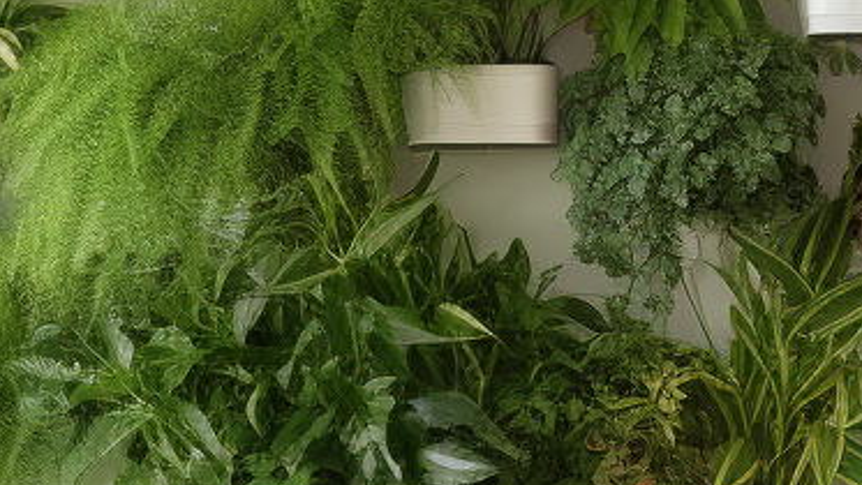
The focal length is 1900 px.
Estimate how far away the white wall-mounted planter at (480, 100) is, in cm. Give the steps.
Endpoints: (403, 105), (557, 102)
True size ~ 25.6 cm
Size in the image = sqrt((557 - 403)**2 + (105 - 102)**2) = 154 px
Distance = focal length * true size / size in the image = 1900 * 25.6 / 154 = 315.8 cm
